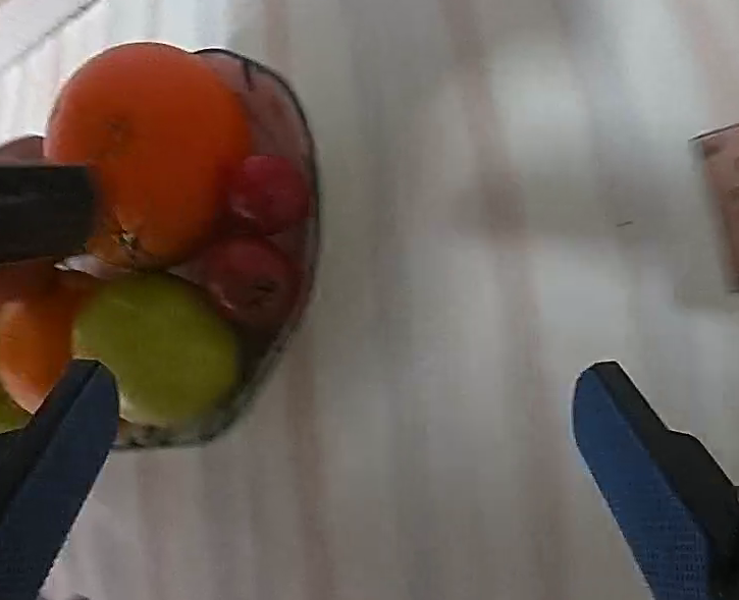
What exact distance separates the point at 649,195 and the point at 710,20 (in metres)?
0.061

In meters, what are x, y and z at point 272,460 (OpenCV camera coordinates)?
(-0.034, 0.058, 0.220)

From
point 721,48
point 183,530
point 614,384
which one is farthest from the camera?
point 183,530

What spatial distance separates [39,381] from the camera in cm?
20.9

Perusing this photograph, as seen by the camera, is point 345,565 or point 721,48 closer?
point 721,48

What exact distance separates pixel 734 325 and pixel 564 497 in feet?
0.221

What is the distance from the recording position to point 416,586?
0.616ft

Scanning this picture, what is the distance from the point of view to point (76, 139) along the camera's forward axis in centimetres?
17.2

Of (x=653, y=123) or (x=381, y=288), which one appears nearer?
(x=653, y=123)

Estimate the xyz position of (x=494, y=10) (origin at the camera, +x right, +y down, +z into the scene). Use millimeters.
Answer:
(45, -99, 199)

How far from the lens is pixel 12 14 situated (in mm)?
323

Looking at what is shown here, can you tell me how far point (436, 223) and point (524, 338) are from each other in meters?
0.047

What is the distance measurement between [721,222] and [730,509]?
0.109 meters

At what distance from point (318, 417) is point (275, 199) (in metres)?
0.076

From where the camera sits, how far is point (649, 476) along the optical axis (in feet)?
0.276

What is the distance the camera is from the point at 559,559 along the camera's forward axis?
0.168 meters

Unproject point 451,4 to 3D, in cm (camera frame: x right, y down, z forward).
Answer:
(3.0, -10.5, 20.8)

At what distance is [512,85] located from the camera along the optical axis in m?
0.193

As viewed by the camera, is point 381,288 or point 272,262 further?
point 381,288

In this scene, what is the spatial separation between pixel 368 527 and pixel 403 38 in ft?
0.563

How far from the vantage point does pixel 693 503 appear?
0.247 feet

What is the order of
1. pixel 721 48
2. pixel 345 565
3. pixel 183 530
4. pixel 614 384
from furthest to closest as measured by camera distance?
pixel 183 530 > pixel 345 565 > pixel 721 48 > pixel 614 384

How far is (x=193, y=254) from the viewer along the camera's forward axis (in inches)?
7.43
